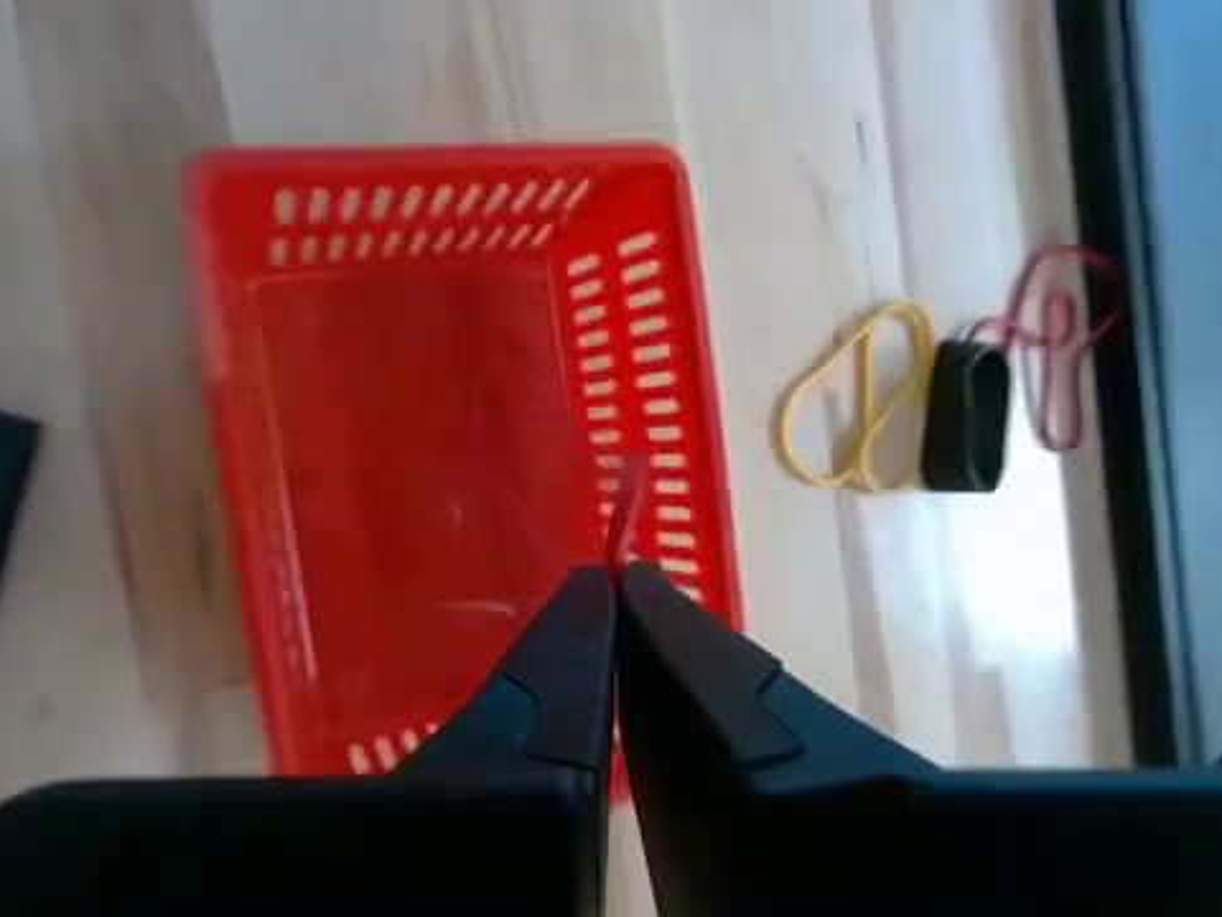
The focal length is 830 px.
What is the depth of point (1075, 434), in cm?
33.3
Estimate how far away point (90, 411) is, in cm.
20.0
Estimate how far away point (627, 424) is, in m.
0.227
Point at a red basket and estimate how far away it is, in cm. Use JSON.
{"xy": [451, 439], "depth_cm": 23.3}
